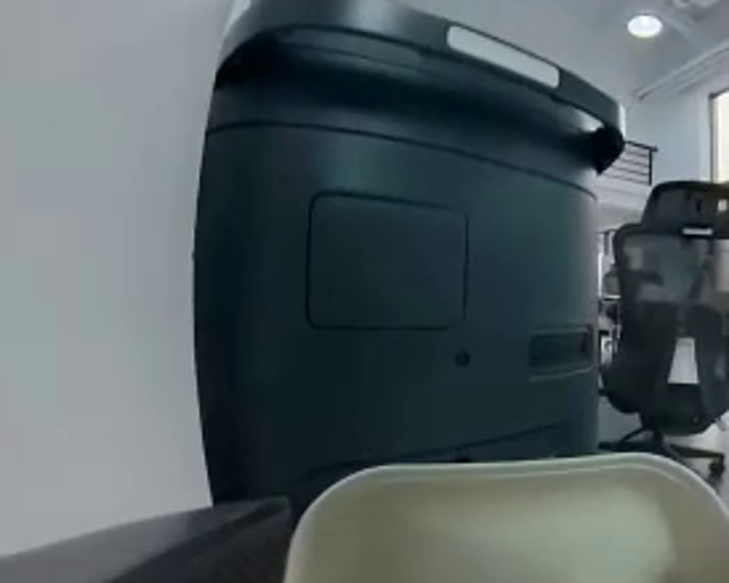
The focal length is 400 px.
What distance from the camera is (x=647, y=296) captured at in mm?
1062

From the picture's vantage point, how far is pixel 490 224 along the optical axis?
1.371ft

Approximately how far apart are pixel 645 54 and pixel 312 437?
7.358 m

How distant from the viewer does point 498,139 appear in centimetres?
41.7

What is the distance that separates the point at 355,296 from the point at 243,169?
0.155 meters

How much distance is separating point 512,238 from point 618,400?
105.9cm

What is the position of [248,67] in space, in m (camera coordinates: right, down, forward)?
(-0.119, -0.205, 0.374)

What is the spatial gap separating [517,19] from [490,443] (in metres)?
6.287

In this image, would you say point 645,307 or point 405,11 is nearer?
point 405,11

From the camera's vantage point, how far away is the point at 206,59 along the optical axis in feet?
0.946

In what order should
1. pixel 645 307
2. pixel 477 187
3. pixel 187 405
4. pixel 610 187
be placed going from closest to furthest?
pixel 187 405 < pixel 477 187 < pixel 645 307 < pixel 610 187

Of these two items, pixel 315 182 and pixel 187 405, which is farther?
pixel 315 182

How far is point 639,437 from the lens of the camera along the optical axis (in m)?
1.238

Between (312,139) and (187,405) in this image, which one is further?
(312,139)

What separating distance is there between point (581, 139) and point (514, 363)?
11.88 inches

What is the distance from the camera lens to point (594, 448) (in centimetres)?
50.0

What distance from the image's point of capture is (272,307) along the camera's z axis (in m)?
0.381

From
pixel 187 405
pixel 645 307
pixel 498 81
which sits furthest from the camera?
pixel 645 307

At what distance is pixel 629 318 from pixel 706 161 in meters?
5.508

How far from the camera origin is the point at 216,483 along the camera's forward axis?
1.294 feet

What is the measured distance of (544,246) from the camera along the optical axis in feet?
1.445

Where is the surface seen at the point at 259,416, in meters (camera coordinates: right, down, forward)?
(-0.101, 0.113, 0.386)

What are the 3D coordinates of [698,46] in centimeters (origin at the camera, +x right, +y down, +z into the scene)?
(425.0, -361.4, 376.1)
